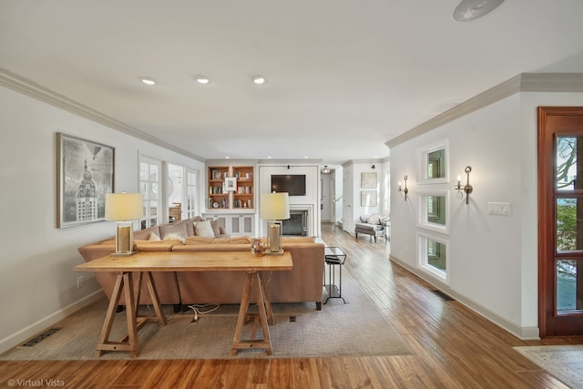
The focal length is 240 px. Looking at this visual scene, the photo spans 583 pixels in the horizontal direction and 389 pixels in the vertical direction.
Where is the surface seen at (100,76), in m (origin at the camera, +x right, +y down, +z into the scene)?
(-1.71, -1.06, 2.19)

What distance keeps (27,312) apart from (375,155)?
23.6 feet

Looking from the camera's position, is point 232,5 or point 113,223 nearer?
point 232,5

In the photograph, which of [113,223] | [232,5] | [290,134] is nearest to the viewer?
[232,5]

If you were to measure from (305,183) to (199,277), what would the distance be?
522 centimetres

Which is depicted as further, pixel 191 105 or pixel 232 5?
pixel 191 105

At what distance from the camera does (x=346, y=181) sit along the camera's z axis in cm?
891

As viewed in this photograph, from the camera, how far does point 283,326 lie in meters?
2.55

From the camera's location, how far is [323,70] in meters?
2.10

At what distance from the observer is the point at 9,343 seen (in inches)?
86.4

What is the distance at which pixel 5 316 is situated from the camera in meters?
2.18

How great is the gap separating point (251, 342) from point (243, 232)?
5370 millimetres

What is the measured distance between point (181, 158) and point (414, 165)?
16.7ft

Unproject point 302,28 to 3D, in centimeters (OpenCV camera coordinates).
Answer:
(7, -107, 158)

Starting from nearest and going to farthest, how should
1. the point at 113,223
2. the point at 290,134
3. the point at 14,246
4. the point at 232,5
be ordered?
the point at 232,5, the point at 14,246, the point at 113,223, the point at 290,134

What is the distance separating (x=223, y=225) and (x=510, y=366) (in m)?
6.66

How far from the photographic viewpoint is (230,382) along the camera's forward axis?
6.03ft

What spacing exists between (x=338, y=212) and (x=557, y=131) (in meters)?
8.49

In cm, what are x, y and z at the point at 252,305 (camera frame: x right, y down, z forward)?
(-48, 136, 300)

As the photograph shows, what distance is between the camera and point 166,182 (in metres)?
5.07

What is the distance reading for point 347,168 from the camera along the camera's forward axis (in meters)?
8.76

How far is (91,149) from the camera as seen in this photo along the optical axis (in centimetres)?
311
